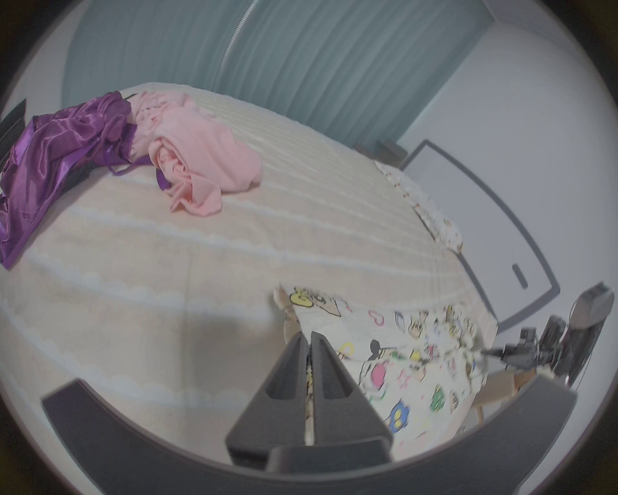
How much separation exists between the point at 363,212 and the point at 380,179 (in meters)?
0.614

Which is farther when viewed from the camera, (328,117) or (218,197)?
(328,117)

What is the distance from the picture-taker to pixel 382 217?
1.564ft

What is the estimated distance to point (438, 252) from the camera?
59.2 cm

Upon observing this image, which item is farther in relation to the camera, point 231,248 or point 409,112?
point 409,112

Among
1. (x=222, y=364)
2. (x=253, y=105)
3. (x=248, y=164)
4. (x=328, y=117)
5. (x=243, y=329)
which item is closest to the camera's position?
(x=222, y=364)

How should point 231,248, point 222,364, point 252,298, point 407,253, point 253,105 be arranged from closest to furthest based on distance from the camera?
1. point 222,364
2. point 252,298
3. point 231,248
4. point 407,253
5. point 253,105

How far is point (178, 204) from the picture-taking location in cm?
17.4

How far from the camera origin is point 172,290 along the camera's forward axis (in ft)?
0.399

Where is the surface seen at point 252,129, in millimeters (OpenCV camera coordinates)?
(-181, -385, 457)

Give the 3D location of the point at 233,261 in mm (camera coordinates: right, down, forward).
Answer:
(-81, 15, 171)

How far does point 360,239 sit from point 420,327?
19.1 cm

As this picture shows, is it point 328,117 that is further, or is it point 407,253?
point 328,117

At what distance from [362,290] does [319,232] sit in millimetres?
113

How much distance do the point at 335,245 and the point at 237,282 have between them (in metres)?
0.166

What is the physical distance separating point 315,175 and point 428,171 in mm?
1239

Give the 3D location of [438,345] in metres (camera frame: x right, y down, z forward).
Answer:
(0.215, 0.162, 0.206)

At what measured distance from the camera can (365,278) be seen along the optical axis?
0.845ft

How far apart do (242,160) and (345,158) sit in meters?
0.702

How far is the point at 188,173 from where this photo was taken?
0.515ft

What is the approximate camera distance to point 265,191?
0.275m

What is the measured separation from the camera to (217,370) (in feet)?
0.339

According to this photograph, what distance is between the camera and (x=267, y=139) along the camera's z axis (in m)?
0.449
